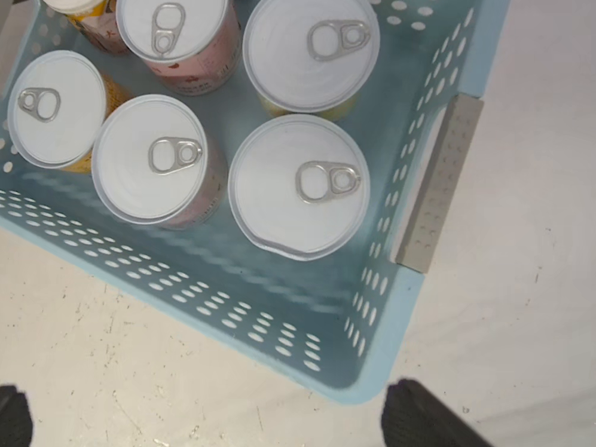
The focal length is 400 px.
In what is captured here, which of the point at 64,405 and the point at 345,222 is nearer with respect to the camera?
the point at 345,222

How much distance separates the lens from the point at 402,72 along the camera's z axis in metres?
0.287

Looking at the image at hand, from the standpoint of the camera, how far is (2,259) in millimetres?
295

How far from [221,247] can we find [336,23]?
155 mm

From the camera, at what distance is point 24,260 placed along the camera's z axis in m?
0.294

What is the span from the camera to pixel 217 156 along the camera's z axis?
26.0 cm

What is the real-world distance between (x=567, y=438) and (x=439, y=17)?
0.232m

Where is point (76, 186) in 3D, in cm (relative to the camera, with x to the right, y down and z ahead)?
(-17.9, -2.7, 29.4)

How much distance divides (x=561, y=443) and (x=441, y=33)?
227 mm

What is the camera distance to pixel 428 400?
3.78 inches

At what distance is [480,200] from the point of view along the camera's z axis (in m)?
0.285

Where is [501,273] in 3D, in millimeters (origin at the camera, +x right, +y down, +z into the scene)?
(117, 26, 283)

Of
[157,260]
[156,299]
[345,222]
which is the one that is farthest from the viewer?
[157,260]

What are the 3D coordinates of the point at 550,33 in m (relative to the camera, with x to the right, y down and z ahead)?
(0.154, -0.114, 0.288)

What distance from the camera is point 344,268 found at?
0.283 m

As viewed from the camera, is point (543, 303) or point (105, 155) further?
point (543, 303)

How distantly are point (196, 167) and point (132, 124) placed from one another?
5.1 cm

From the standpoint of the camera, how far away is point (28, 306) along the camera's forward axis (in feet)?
0.957

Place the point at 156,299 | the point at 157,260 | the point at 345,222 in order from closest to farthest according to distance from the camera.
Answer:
the point at 156,299
the point at 345,222
the point at 157,260

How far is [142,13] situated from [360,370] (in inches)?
9.00

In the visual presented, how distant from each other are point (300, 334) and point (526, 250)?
14.3 centimetres

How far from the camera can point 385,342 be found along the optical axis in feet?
0.657

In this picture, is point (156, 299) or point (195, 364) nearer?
point (156, 299)
